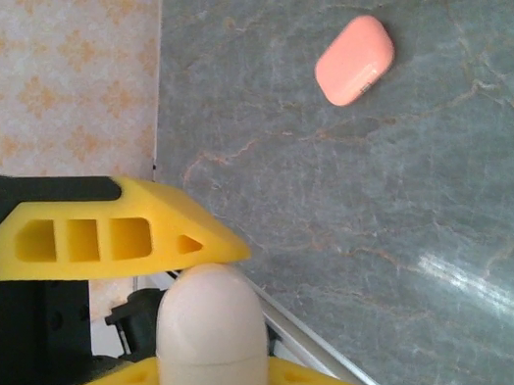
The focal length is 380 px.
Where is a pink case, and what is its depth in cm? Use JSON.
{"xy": [354, 59], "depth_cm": 27.3}
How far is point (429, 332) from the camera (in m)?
0.28
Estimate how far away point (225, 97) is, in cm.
44.3
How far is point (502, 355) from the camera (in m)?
0.24
